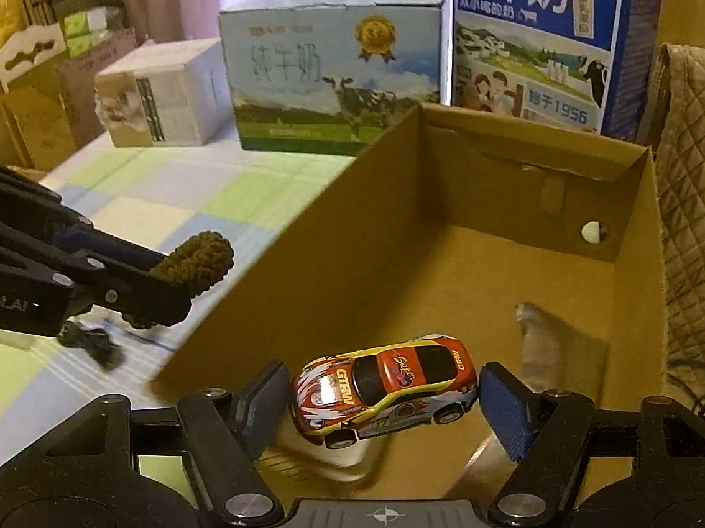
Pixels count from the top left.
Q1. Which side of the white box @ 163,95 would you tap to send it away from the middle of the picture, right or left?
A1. right

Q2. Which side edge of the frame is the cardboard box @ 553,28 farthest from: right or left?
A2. left

